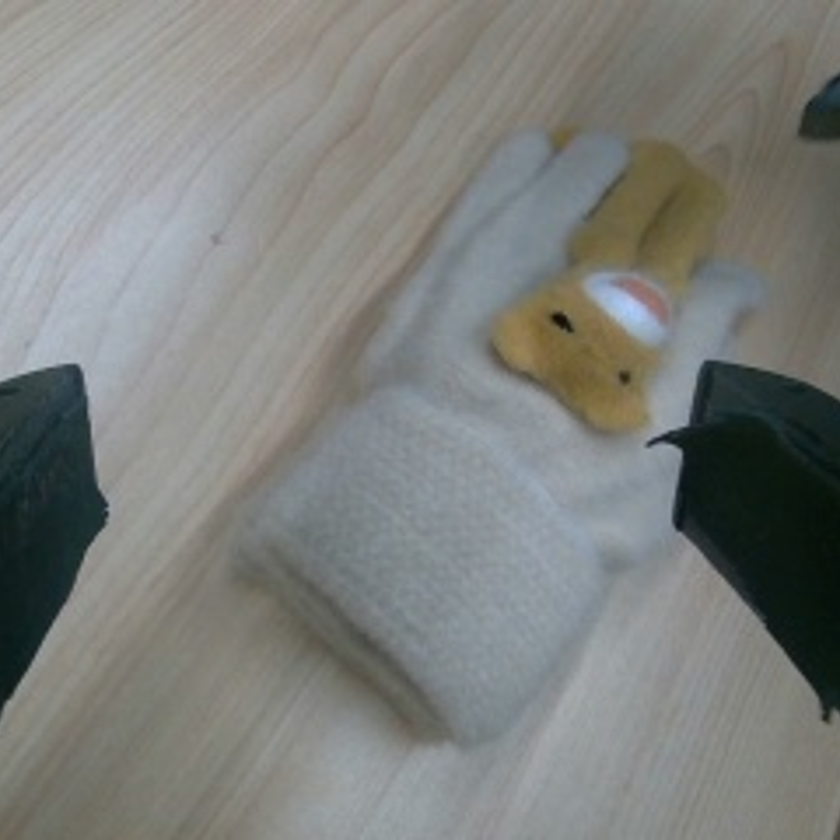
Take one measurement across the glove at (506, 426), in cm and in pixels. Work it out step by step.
True span ≈ 9.2 cm
Opposite edges: (377, 337), (670, 540)
Span in the image = √((670 - 377)² + (540 - 337)²) = 356 px
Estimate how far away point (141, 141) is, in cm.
23.3
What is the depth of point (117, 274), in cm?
21.4
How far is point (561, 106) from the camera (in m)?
0.280
